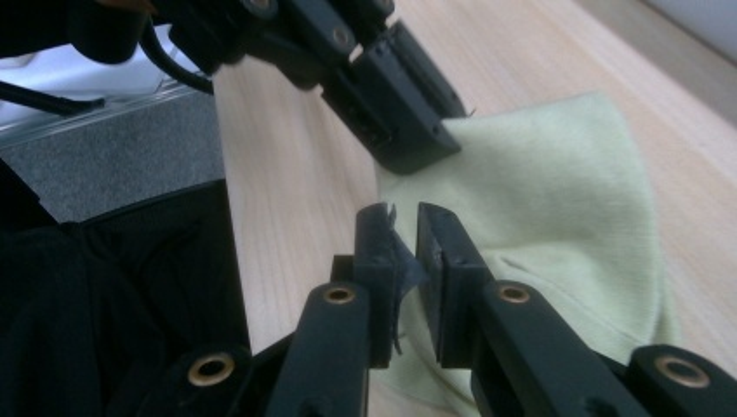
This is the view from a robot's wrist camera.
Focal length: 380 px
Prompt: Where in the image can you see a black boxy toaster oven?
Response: The camera can't see the black boxy toaster oven from here.

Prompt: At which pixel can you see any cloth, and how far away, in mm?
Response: (557,190), 112 mm

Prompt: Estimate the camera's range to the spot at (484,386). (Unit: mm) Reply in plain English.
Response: Its depth is about 63 mm.

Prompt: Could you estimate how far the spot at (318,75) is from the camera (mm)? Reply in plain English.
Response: 100 mm, roughly.

